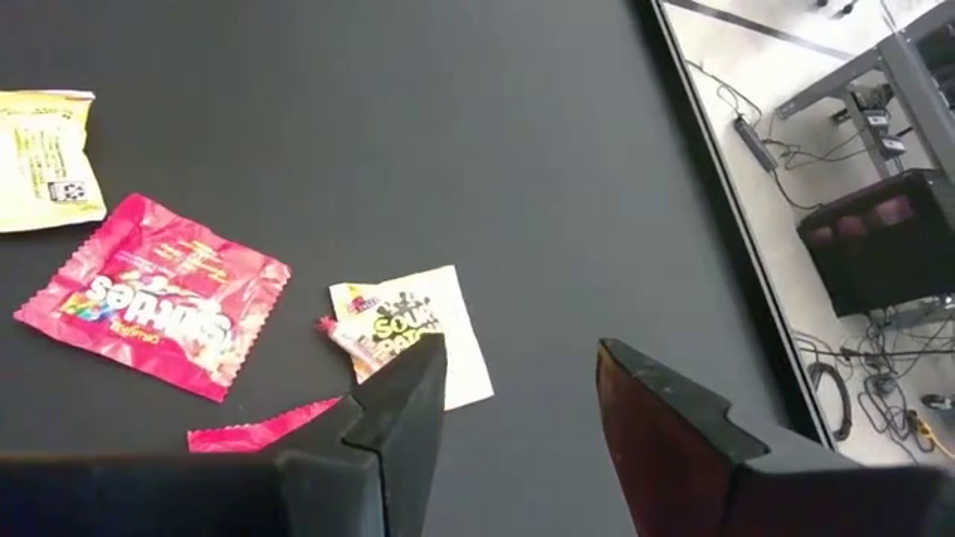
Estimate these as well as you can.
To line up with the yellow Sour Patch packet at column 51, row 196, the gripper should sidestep left.
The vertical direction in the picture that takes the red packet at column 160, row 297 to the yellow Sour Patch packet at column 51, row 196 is up.
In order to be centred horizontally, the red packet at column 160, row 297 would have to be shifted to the right.
